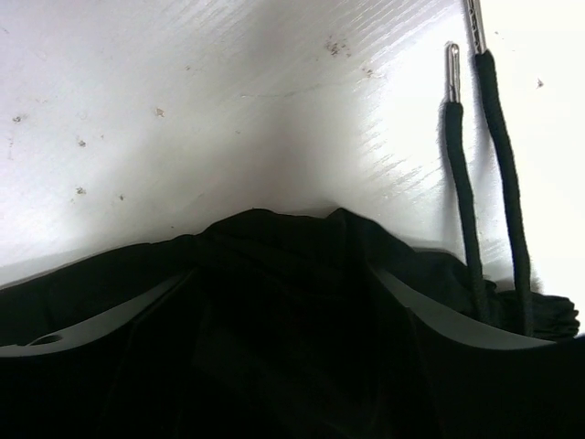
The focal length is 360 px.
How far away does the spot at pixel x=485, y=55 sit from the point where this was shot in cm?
10.9 centimetres

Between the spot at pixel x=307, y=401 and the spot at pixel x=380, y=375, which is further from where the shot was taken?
the spot at pixel x=307, y=401

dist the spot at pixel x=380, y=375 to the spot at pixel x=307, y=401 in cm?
4.6 centimetres

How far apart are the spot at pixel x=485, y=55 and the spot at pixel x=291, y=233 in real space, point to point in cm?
8.6 centimetres

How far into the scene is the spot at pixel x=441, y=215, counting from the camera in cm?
14.1 centimetres

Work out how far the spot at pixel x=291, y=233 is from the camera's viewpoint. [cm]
13.6 centimetres

